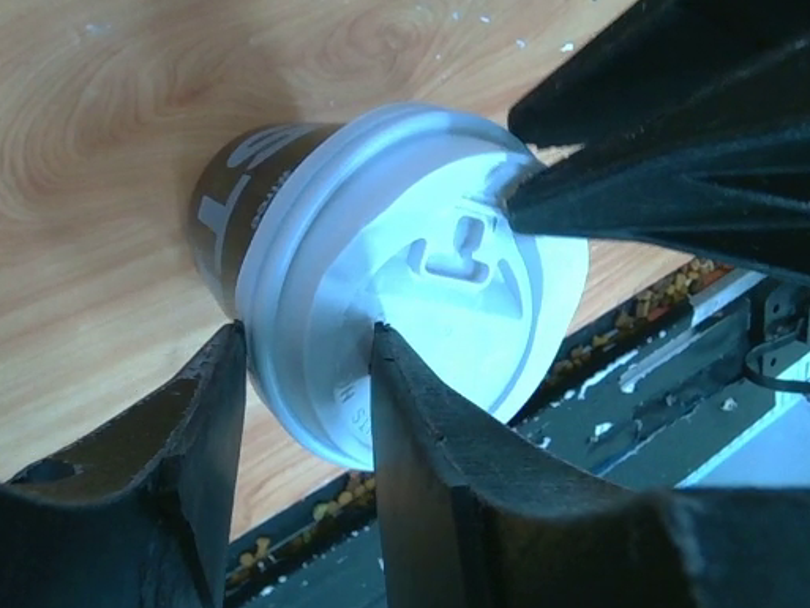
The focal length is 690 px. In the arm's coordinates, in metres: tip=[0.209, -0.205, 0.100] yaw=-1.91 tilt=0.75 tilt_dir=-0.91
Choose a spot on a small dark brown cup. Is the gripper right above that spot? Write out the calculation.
Small dark brown cup: at (240, 198)
Where the gripper would land: (307, 339)
Error right in the image ~ 0.002 m
Error up in the image ~ 0.023 m
Image right, in the arm's axes = (cos(yaw), sin(yaw)) = (cos(-1.91), sin(-1.91)) = (-0.333, -0.943)
Image up, in the arm's axes = (-sin(yaw), cos(yaw)) = (0.943, -0.333)
Move = error right * image right + error up * image up = 0.002 * (-0.333, -0.943) + 0.023 * (0.943, -0.333) = (0.021, -0.010) m
New position = tip + move = (0.209, -0.205) + (0.021, -0.010) = (0.230, -0.215) m
Distance to move = sqrt(0.021**2 + (-0.010)**2) = 0.023 m
Lined up (within 0.02 m)? 0.023 >= 0.02, so no
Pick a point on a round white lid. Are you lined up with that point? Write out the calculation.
Round white lid: at (422, 267)
Where the gripper would land: (307, 339)
Error right in the image ~ 0.020 m
Error up in the image ~ 0.018 m
Image right, in the arm's axes = (cos(yaw), sin(yaw)) = (cos(-1.91), sin(-1.91)) = (-0.333, -0.943)
Image up, in the arm's axes = (-sin(yaw), cos(yaw)) = (0.943, -0.333)
Move = error right * image right + error up * image up = 0.020 * (-0.333, -0.943) + 0.018 * (0.943, -0.333) = (0.010, -0.025) m
New position = tip + move = (0.209, -0.205) + (0.010, -0.025) = (0.219, -0.230) m
Distance to move = sqrt(0.010**2 + (-0.025)**2) = 0.027 m
Lined up (within 0.02 m)? 0.027 >= 0.02, so no
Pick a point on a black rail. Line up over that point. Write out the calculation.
Black rail: at (643, 349)
Where the gripper would land: (307, 339)
Error right in the image ~ 0.257 m
Error up in the image ~ -0.088 m
Image right, in the arm's axes = (cos(yaw), sin(yaw)) = (cos(-1.91), sin(-1.91)) = (-0.333, -0.943)
Image up, in the arm's axes = (-sin(yaw), cos(yaw)) = (0.943, -0.333)
Move = error right * image right + error up * image up = 0.257 * (-0.333, -0.943) + (-0.088) * (0.943, -0.333) = (-0.169, -0.213) m
New position = tip + move = (0.209, -0.205) + (-0.169, -0.213) = (0.040, -0.418) m
Distance to move = sqrt((-0.169)**2 + (-0.213)**2) = 0.272 m
Already lined up (within 0.02 m)? 0.272 >= 0.02, so no
